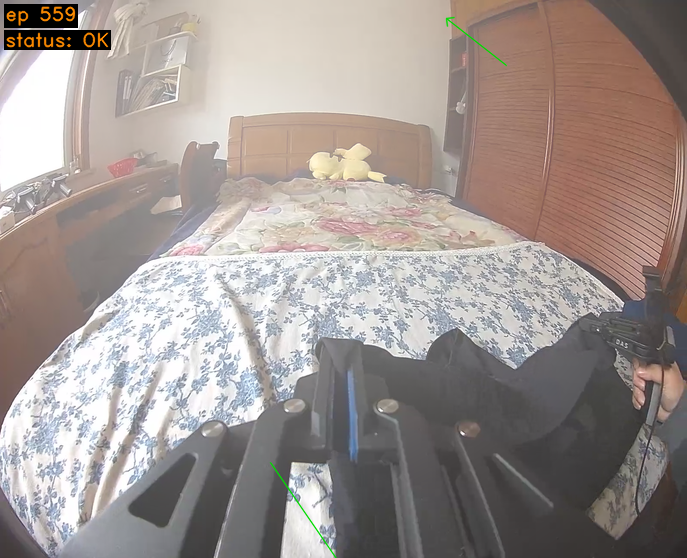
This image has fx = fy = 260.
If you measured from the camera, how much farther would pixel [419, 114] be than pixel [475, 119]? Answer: 14.3 inches
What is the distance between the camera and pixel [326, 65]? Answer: 54.6 inches
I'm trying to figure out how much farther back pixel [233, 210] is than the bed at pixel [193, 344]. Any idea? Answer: 26.2 inches
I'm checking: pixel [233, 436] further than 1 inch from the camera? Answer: yep
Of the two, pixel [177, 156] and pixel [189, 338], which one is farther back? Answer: pixel [177, 156]
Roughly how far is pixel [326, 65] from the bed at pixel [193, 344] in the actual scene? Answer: 76.5 inches
